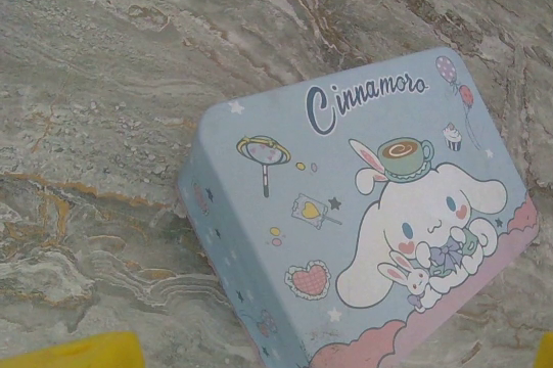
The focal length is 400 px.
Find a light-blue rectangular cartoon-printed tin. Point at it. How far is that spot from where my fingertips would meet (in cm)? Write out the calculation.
Where the fingertips would meet: pixel (337, 354), depth ≈ 9.3 cm
Light-blue rectangular cartoon-printed tin: pixel (358, 200), depth ≈ 18.0 cm
Forward = object depth − fingertip depth = 18.0 − 9.3 = 8.7 cm
Right of the fingertips ≈ 1.0 cm
Down from the fingertips ≈ -3.6 cm
Straight-line distance = √(forward² + right² + down²) = √(8.7² + 1.0² + (-3.6)²) = 9.5 cm
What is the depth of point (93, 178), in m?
0.198
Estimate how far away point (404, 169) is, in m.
0.198
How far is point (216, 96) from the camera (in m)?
0.242
